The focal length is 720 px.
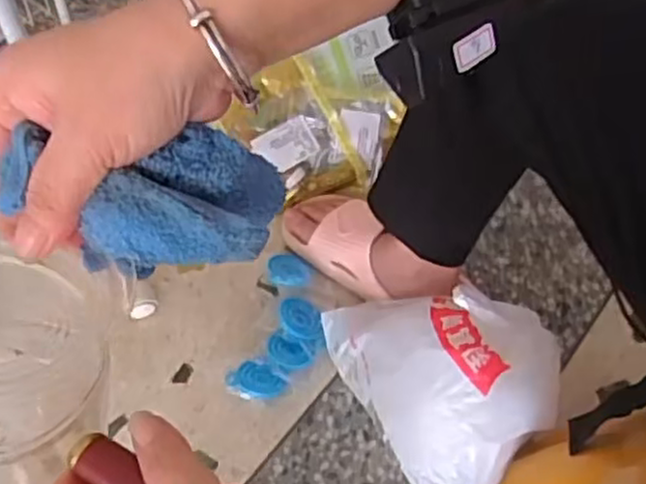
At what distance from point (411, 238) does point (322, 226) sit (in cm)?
14.6

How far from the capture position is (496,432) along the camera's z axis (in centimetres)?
65.9

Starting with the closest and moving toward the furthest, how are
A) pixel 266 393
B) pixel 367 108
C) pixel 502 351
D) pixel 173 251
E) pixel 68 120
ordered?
pixel 68 120 → pixel 173 251 → pixel 502 351 → pixel 266 393 → pixel 367 108

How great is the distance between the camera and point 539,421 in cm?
67.7

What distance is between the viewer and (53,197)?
28.2 cm

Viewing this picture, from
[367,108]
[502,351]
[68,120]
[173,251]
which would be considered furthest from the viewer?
[367,108]

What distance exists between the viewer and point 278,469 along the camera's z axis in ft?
2.45

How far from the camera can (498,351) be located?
2.228 feet

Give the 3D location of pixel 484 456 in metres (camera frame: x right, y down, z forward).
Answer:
(0.149, 0.198, 0.662)

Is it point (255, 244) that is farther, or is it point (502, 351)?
point (502, 351)

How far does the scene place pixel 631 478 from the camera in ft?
1.81

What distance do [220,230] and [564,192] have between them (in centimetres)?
31.0

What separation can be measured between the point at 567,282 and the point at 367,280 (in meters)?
0.27

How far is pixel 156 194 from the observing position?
0.935 feet

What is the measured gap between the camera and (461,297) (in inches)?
26.72

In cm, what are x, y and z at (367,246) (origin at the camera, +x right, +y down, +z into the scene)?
(5.0, 0.5, 80.7)

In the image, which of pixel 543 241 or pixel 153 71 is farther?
pixel 543 241

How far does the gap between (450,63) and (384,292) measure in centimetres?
51.0

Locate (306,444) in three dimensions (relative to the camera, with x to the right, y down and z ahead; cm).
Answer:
(-1.8, 21.6, 76.3)

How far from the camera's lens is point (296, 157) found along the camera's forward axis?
88.9 centimetres

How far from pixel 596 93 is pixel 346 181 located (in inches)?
17.42

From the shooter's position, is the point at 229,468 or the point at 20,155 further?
the point at 229,468

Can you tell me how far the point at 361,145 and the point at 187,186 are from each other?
2.020ft
